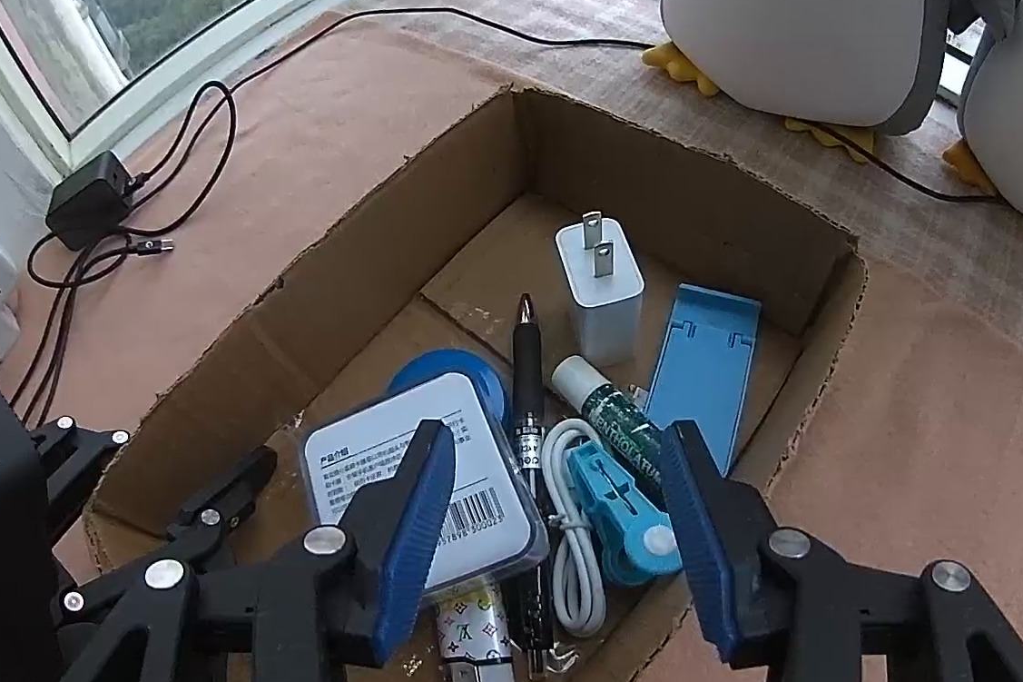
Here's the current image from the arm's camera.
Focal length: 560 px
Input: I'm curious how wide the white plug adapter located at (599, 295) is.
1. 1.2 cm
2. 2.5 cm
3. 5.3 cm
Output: 2
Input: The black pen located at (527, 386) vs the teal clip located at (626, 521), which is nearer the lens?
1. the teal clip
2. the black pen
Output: 1
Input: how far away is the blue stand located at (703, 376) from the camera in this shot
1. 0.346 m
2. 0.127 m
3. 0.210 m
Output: 3
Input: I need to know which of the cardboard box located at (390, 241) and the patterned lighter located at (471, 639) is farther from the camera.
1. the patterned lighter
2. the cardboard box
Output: 2
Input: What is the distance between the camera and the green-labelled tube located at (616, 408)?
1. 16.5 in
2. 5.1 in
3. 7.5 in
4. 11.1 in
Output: 3
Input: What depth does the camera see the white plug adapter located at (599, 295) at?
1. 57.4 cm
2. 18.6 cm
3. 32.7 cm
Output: 2
